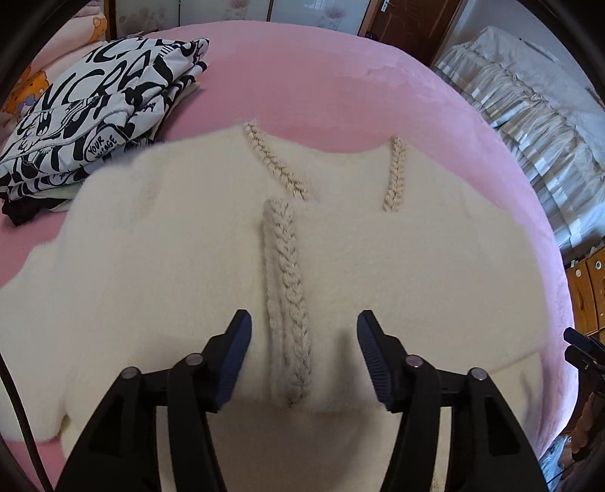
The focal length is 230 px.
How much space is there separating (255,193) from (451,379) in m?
0.17

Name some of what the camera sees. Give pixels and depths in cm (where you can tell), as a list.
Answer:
- fluffy cream cardigan (181, 273): 13.6 cm
- wooden cabinet (586, 287)

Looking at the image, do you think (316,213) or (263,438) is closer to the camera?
(263,438)

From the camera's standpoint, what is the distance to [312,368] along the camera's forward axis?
0.12m

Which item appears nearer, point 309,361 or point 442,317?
point 309,361

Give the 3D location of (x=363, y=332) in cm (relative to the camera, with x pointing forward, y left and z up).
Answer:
(10.8, -3.1, -3.8)

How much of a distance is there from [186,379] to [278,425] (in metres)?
0.08

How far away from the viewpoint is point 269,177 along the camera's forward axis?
0.603 feet

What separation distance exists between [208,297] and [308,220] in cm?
8.7

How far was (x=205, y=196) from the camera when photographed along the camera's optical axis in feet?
0.54

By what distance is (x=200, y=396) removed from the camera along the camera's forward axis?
0.06m

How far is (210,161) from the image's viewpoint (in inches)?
7.06

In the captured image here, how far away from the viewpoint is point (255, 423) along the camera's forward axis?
0.11 metres

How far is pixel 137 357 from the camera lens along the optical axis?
0.11 metres

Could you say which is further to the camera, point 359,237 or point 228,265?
point 359,237

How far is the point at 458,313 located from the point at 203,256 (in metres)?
0.21

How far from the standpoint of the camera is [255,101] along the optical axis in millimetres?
261

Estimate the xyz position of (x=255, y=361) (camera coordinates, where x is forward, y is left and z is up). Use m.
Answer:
(0.124, 0.026, -0.061)
